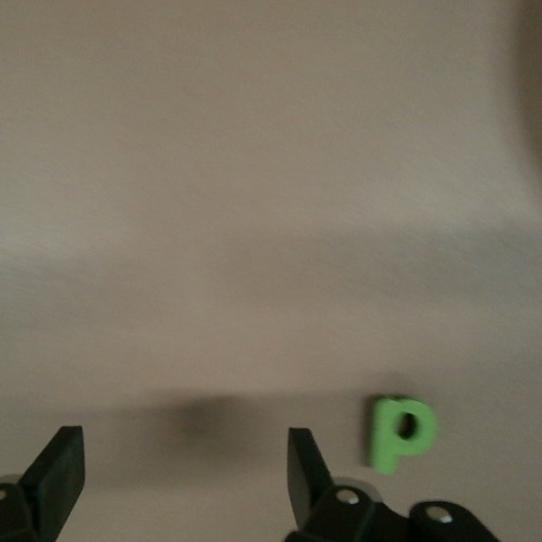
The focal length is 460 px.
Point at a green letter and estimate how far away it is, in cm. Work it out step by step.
Pixel: (392, 443)
Edge pixels: (372, 434), (434, 437)
Size in pixels = sqrt((434 - 372)**2 + (437 - 434)**2) = 62 px
Actual size ~ 2.7 cm
Distance = focal length * actual size / size in pixels = 460 * 2.7 / 62 = 20.0 cm
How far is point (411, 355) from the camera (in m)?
0.194
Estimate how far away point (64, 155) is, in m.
0.194
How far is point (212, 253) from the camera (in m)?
0.194
